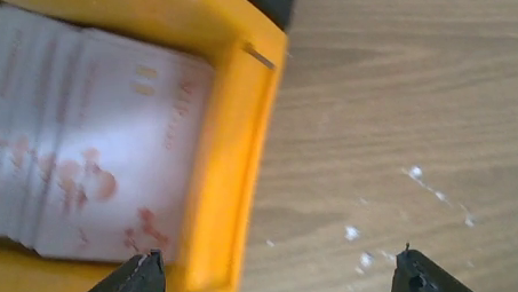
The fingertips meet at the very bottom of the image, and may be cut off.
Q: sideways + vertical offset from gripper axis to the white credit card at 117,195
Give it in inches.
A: left 2.5 inches, then down 1.3 inches
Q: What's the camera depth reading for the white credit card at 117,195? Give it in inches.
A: 7.1 inches
